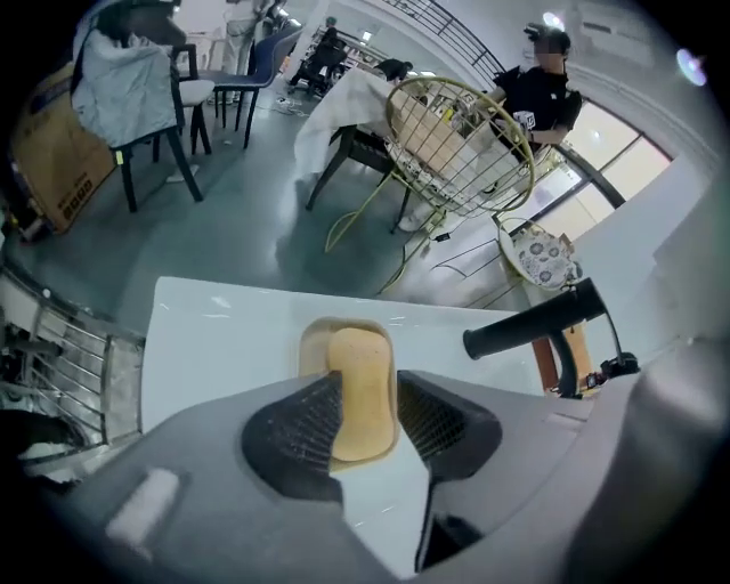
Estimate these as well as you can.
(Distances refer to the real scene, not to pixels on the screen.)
The estimated distance from the spot at [476, 272] to the spot at [236, 229] is 1.92 meters.
The camera depth at the spot at [476, 272] is 1.57 meters.
The spot at [483, 301] lies at roughly 1.42 meters from the camera.
The 3D distance between the spot at [483, 301] and the spot at [520, 265] comes to 0.59 meters.
Comparing the spot at [520, 265] with the spot at [453, 295], the nearer to the camera is the spot at [520, 265].
In camera coordinates, the spot at [456, 240] has a depth of 1.62 meters.
